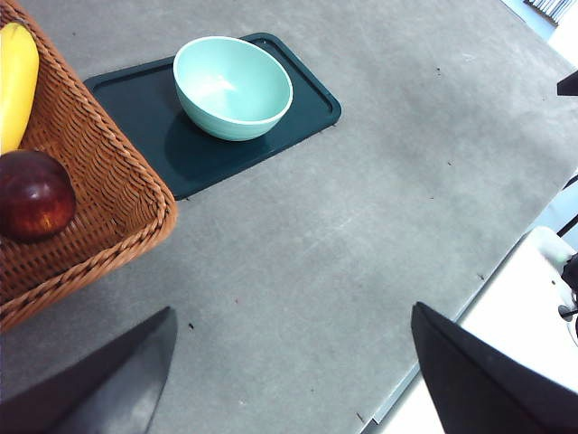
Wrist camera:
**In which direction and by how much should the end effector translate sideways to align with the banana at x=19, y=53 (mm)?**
left: 223

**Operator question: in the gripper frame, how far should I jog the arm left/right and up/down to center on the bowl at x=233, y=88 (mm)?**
left: 73; up: 45

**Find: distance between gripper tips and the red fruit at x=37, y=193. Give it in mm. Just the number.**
244

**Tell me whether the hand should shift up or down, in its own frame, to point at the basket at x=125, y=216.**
down

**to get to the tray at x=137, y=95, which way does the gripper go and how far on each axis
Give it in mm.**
left: 169; up: 40; forward: 350

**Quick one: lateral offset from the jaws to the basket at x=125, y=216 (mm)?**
left: 143

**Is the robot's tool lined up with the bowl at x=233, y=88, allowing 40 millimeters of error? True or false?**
False.

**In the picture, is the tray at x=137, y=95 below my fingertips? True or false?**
False.

